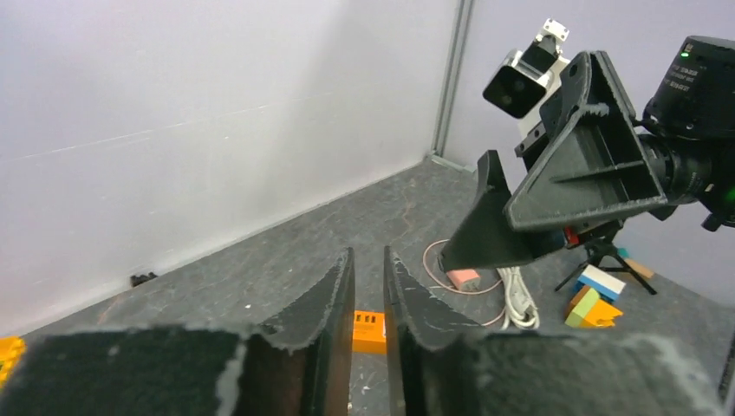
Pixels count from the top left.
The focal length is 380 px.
i need the depth for the point at <203, 106>
[mm] No need to be exact. Return JSON.
=> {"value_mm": 575}
Which is at less depth: the point at <541, 214> or the point at <333, 55>? Return JSON.
=> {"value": "point at <541, 214>"}
How far is the point at <424, 235> from me, looking through this camera, in mm? No need to be exact. Return JSON.
=> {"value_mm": 766}
At what distance from the camera does the point at <675, 317> appear, in mm? No need to be exact. Return JSON.
=> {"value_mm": 635}
Compute the depth of the point at <380, 87> in camera coordinates. [mm] No need to be exact. Return JSON.
=> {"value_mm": 810}
How far from the camera would you say the point at <98, 269> is, in mm? No need to be exact. Return JSON.
=> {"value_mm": 581}
what is distance between the point at <675, 317> and the point at <380, 87>
[mm] No need to be exact. Return JSON.
=> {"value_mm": 697}
